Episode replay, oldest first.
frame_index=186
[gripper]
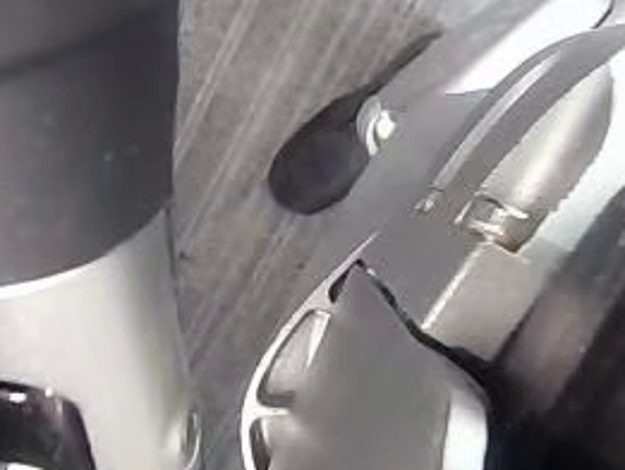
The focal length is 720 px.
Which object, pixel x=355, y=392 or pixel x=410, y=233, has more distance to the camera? pixel x=410, y=233
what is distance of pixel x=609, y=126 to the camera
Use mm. 126 millimeters
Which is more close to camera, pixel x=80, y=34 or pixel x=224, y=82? pixel x=80, y=34
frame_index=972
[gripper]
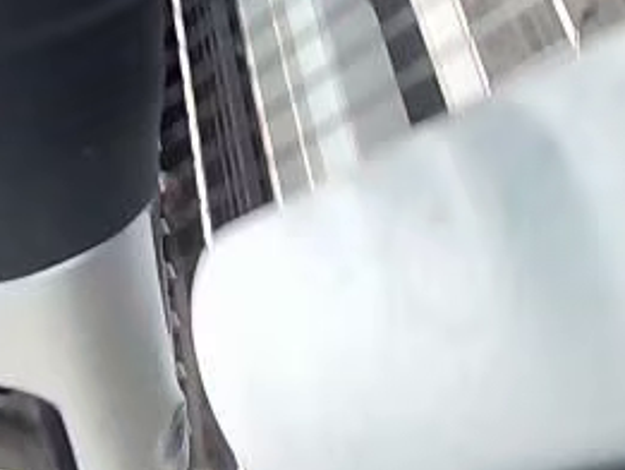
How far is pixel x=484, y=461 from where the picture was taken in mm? 148 millimeters
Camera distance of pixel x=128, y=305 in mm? 72 millimeters
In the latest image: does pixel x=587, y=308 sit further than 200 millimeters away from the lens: no
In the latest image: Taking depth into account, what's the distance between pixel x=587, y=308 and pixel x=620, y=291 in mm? 6 millimeters
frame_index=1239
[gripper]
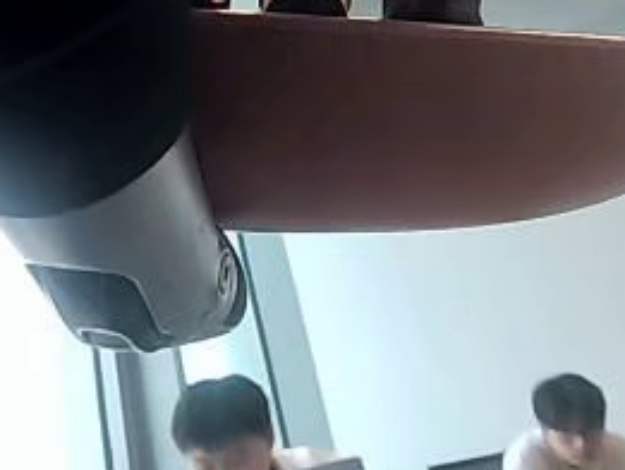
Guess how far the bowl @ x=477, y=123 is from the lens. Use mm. 108 millimeters
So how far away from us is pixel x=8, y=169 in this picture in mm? 69 millimeters
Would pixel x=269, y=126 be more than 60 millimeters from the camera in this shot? yes
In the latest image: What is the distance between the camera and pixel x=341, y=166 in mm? 110 millimeters
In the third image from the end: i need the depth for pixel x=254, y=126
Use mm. 594 millimeters
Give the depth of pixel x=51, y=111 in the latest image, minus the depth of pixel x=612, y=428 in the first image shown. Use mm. -42 millimeters
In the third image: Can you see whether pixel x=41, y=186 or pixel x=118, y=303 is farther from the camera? pixel x=118, y=303
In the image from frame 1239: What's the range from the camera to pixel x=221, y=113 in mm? 98 millimeters
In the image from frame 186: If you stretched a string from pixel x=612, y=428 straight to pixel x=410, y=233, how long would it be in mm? 47 millimeters
